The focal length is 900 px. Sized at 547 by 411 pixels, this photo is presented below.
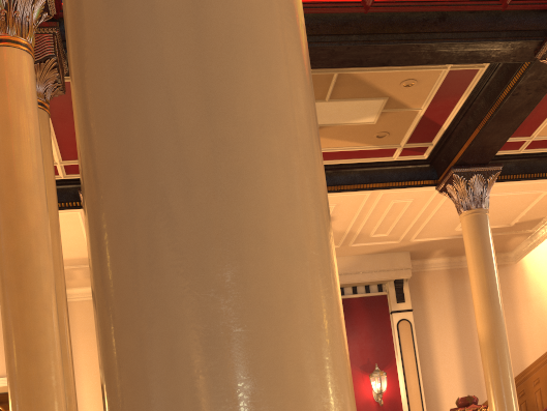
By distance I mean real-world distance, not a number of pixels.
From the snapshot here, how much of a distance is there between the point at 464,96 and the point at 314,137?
8.91 meters

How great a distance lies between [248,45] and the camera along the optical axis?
129cm

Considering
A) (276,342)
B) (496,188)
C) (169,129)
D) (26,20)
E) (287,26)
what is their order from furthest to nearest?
(496,188), (26,20), (287,26), (169,129), (276,342)

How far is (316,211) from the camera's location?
4.18ft

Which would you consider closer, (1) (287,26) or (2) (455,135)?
(1) (287,26)

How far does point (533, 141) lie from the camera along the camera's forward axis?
37.3ft

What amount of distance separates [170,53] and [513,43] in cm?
761

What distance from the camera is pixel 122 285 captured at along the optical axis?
120 centimetres

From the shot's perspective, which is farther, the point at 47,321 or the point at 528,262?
the point at 528,262

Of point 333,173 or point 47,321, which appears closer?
point 47,321

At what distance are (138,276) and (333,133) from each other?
9.39 meters

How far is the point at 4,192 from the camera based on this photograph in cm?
619

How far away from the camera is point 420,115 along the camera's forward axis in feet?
33.6

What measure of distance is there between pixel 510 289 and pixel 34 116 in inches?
456

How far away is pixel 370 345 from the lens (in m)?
15.3

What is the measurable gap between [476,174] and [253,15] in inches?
394

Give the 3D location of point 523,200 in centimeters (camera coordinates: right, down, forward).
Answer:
(379, -10, 1377)

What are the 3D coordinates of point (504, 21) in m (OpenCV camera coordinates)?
(2.03, -1.60, 8.37)

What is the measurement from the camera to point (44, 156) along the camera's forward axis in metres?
7.24

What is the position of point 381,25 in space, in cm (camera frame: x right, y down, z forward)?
(91, -150, 820)

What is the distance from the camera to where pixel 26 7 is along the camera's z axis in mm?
6673

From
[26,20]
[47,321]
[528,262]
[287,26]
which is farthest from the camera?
[528,262]

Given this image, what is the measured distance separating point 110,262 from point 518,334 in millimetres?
15592
